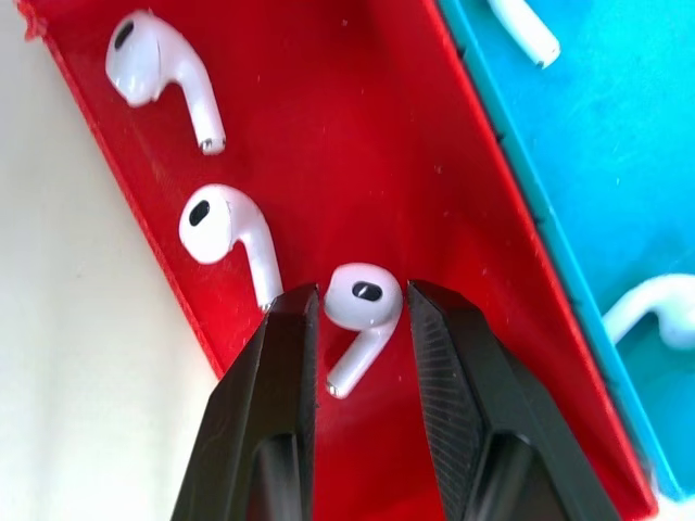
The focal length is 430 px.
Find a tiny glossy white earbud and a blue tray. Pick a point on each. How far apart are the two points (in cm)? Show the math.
Tiny glossy white earbud: at (363, 301), depth ~ 9.7 cm
Blue tray: at (594, 127), depth ~ 10.6 cm
Gap in the image plane ~ 7.2 cm
Depth gap = 10.6 - 9.7 = 0.9 cm
Total distance = sqrt(gap in the image plane**2 + depth gap**2) = sqrt(7.2**2 + 0.9**2) = 7.3 cm
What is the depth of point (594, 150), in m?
0.106
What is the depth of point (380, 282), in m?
0.098
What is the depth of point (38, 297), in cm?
11.3
